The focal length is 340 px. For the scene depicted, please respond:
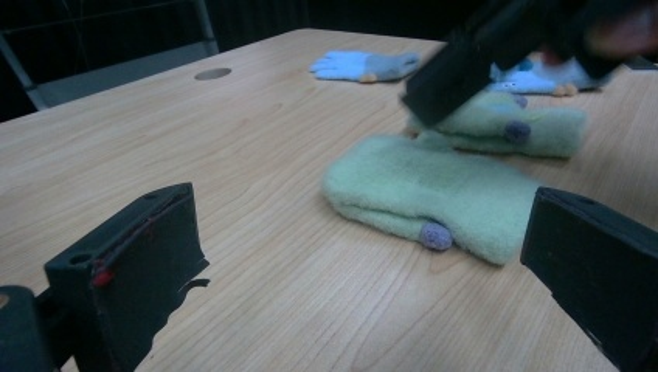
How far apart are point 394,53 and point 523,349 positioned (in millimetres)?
394

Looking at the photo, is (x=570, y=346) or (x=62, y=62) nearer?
(x=570, y=346)

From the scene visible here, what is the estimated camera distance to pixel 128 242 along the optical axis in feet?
0.214

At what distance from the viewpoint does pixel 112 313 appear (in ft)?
0.201

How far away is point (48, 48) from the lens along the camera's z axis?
1.315m

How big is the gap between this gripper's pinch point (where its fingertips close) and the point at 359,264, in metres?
0.061

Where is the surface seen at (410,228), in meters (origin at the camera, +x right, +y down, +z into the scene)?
(0.042, 0.022, 0.171)

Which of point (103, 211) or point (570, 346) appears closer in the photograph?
point (570, 346)

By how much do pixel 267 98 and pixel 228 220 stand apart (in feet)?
0.634

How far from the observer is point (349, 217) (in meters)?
0.191

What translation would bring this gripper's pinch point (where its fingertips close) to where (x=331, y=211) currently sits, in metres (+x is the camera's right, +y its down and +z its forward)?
(-0.008, 0.009, 0.087)

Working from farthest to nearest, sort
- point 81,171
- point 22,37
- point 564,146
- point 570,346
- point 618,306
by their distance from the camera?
point 22,37, point 81,171, point 564,146, point 570,346, point 618,306

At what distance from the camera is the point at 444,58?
152 mm

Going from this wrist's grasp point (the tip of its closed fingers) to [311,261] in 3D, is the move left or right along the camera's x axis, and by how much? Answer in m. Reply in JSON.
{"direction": "left", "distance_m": 0.019}

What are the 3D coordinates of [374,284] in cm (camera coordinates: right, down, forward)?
(2.2, 4.5, 15.4)

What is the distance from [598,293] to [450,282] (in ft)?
0.282

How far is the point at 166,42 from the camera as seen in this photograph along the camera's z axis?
1603mm

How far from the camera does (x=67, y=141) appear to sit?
31.7cm

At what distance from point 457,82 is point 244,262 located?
13.4cm

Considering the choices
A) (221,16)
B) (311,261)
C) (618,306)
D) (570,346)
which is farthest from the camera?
(221,16)

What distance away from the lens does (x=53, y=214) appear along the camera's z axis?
222 millimetres

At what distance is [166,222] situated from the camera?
0.244 ft

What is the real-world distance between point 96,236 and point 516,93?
13.16 inches

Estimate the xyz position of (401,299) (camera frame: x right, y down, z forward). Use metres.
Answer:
(0.032, 0.050, 0.146)

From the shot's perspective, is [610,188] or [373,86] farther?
[373,86]

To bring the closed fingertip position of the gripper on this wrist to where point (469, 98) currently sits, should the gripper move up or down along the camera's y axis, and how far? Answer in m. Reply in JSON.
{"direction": "up", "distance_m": 0.046}

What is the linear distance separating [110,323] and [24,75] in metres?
1.670
